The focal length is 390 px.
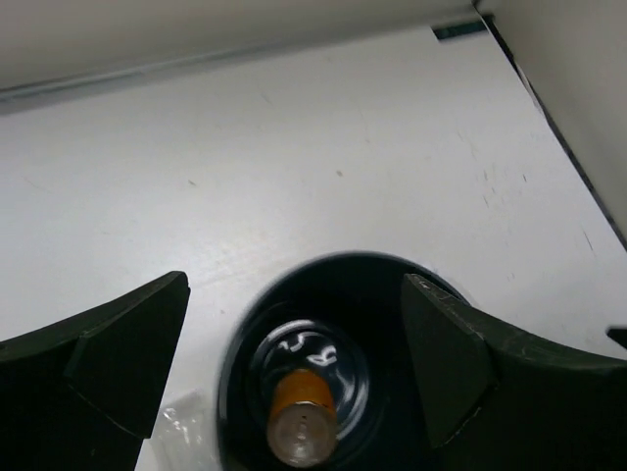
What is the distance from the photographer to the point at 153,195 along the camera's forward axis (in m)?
0.498

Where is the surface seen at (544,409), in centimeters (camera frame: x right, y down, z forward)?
(3.6, 2.6, 5.8)

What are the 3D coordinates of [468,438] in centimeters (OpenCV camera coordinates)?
(3.7, 4.5, 8.6)

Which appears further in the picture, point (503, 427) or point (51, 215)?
point (51, 215)

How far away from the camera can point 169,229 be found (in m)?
0.489

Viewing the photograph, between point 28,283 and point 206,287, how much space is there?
0.666 feet

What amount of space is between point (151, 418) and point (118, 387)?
2.7 cm

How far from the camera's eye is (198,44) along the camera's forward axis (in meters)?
0.570

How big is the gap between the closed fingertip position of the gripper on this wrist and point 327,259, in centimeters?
11.1

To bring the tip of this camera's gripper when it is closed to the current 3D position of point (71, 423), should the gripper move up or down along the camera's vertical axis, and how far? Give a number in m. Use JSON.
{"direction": "down", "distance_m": 0.022}

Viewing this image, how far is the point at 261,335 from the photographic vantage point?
17.80 inches

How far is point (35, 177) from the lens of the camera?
1.581ft

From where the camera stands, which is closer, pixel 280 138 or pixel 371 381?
pixel 371 381

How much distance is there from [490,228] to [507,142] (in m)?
0.159

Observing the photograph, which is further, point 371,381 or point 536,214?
point 536,214

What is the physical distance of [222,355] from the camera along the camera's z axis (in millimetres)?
455

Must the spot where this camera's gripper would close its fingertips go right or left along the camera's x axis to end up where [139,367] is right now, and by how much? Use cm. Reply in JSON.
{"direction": "left", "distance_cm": 4.3}

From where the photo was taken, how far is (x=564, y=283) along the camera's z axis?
55.5 centimetres

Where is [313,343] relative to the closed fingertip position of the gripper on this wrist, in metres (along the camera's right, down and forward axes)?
(0.015, 0.109, 0.315)

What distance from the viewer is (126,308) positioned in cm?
10.4

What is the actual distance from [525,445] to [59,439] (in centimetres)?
8.9

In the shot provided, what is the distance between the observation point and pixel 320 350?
46.4cm

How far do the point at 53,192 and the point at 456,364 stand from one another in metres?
0.532

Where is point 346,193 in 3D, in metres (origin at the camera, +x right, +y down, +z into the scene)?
(0.057, -0.064, 0.543)

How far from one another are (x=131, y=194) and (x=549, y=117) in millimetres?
688

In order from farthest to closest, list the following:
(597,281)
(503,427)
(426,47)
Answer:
(426,47) → (597,281) → (503,427)

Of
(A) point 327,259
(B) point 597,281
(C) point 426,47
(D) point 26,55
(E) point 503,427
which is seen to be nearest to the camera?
(E) point 503,427
